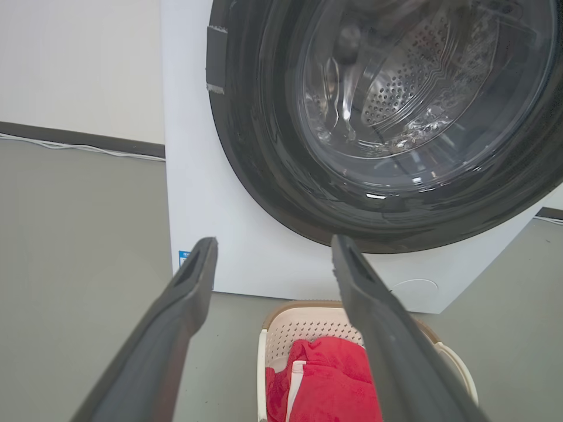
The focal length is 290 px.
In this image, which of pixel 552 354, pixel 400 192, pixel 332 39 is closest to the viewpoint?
pixel 332 39

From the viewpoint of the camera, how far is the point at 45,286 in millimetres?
577

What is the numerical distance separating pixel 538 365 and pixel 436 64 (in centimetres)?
81.4

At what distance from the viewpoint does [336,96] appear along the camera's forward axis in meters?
0.410

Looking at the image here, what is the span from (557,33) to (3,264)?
1034mm

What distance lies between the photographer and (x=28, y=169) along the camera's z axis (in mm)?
856

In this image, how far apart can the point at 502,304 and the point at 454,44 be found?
0.833 metres

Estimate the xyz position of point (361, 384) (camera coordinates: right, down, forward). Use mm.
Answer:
(135, 293, 469)

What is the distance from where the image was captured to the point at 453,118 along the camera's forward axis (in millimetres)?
445

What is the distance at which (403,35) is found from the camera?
1.237ft

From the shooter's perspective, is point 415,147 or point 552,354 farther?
point 552,354

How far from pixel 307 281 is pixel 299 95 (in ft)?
1.243

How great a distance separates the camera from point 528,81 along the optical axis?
393mm

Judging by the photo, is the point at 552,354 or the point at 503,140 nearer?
the point at 503,140

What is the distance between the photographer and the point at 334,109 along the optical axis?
0.422 m

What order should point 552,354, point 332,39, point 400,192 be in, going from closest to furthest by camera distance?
1. point 332,39
2. point 400,192
3. point 552,354

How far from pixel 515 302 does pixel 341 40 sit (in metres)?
0.983

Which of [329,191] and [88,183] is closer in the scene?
[329,191]

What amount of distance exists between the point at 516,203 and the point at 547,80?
0.573ft

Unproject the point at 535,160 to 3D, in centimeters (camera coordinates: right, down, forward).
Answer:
(37.3, -7.4, 41.5)

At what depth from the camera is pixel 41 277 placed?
59.2cm

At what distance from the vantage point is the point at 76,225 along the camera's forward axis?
73.0cm

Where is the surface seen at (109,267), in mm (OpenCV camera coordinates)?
(-401, 131, 652)
